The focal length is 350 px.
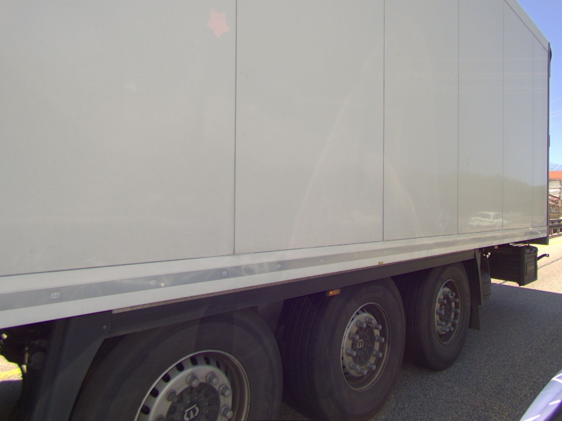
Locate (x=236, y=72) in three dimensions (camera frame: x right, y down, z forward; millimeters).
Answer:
(-172, -521, 1364)

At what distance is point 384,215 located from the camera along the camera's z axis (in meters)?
2.41

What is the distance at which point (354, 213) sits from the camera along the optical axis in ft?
6.74

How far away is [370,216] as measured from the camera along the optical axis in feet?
7.01

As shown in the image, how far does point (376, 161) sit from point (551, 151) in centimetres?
468

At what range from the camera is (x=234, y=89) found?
4.35ft

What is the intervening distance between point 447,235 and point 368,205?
3.73ft

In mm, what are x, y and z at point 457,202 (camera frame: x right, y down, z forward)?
(1611, -68, 3152)

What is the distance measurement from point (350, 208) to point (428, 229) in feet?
4.08

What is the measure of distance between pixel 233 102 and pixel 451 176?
2417 millimetres

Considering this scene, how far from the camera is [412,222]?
2674mm

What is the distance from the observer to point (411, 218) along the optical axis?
2641mm

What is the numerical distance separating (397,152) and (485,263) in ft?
14.7

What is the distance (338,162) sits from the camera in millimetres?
1830

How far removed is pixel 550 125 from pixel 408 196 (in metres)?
4.27

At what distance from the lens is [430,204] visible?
112 inches

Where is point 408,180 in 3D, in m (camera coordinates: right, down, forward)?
(0.97, -0.22, 2.63)

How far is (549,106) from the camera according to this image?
5.19 metres
